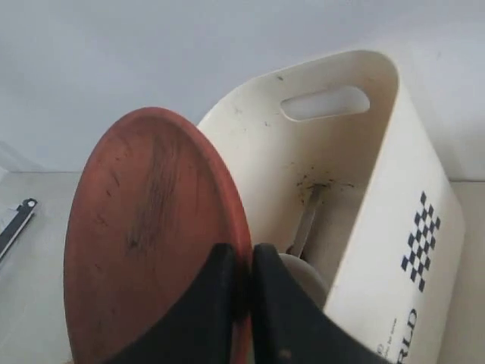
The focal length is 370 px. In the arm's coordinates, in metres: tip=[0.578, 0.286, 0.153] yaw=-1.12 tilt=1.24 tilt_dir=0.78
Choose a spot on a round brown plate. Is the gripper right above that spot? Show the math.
Round brown plate: pixel (148, 234)
Spot straight below the gripper: (363, 339)
Offset right in the picture: about -0.046 m
Offset up in the picture: about 0.030 m
Picture right, in the arm's axes = (cos(yaw), sin(yaw)) = (cos(-1.12), sin(-1.12)) = (0.436, -0.900)
Picture up, in the arm's axes = (-sin(yaw), cos(yaw)) = (0.900, 0.436)
Move = offset right * picture right + offset up * picture up = -0.046 * (0.436, -0.900) + 0.030 * (0.900, 0.436) = (0.007, 0.054) m
Target = tip + move = (0.578, 0.286) + (0.007, 0.054) = (0.585, 0.340) m
Length of the move = sqrt(0.007^2 + 0.054^2) = 0.054 m
Lined up (within 0.02 m)? 0.054 >= 0.02, so no
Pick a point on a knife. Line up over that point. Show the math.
Knife: pixel (305, 220)
Spot straight below the gripper: (363, 339)
Offset right in the picture: about -0.079 m
Offset up in the picture: about 0.155 m
Picture right, in the arm's axes = (cos(yaw), sin(yaw)) = (cos(-1.12), sin(-1.12)) = (0.436, -0.900)
Picture up, in the arm's axes = (-sin(yaw), cos(yaw)) = (0.900, 0.436)
Move = offset right * picture right + offset up * picture up = -0.079 * (0.436, -0.900) + 0.155 * (0.900, 0.436) = (0.105, 0.139) m
Target = tip + move = (0.578, 0.286) + (0.105, 0.139) = (0.683, 0.425) m
Length of the move = sqrt(0.105^2 + 0.139^2) = 0.174 m
Already lined up (within 0.02 m)? 0.174 >= 0.02, so no
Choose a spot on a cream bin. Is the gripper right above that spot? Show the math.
Cream bin: pixel (394, 228)
Spot straight below the gripper: (363, 339)
Offset right in the picture: about 0.027 m
Offset up in the picture: about 0.046 m
Picture right, in the arm's axes = (cos(yaw), sin(yaw)) = (cos(-1.12), sin(-1.12)) = (0.436, -0.900)
Picture up, in the arm's axes = (-sin(yaw), cos(yaw)) = (0.900, 0.436)
Move = offset right * picture right + offset up * picture up = 0.027 * (0.436, -0.900) + 0.046 * (0.900, 0.436) = (0.053, -0.004) m
Target = tip + move = (0.578, 0.286) + (0.053, -0.004) = (0.631, 0.282) m
Length of the move = sqrt(0.053^2 + (-0.004)^2) = 0.053 m
Lined up (within 0.02 m)? 0.053 >= 0.02, so no
